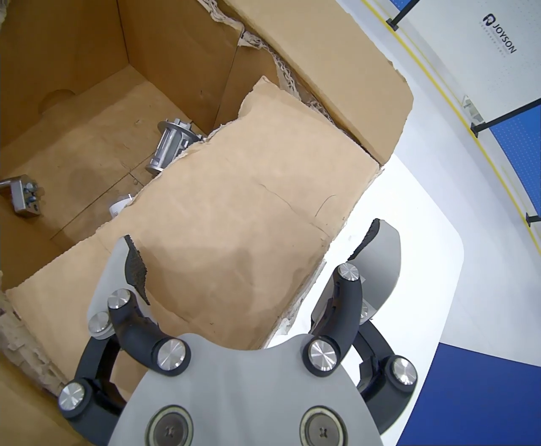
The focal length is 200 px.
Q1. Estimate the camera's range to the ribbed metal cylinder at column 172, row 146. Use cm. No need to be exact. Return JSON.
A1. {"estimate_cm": 22}

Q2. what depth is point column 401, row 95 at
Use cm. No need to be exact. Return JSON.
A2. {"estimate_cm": 19}

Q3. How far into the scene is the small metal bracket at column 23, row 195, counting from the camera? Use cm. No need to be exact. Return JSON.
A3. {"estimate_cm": 19}

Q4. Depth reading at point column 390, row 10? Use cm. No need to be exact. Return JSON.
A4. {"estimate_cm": 177}

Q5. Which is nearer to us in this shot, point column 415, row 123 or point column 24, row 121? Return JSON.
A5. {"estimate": "point column 24, row 121"}

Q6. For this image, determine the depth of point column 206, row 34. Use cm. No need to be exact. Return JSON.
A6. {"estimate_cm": 17}

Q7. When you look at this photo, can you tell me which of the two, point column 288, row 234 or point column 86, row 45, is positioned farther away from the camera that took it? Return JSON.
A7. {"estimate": "point column 86, row 45"}

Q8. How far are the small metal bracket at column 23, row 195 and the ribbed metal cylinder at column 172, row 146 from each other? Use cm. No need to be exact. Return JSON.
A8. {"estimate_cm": 15}

